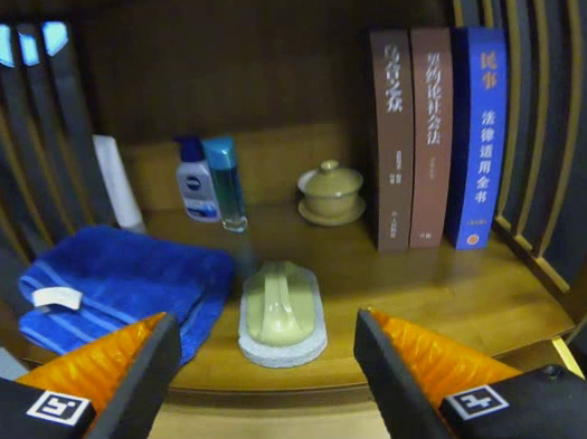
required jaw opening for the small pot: 7cm
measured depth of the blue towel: 31cm
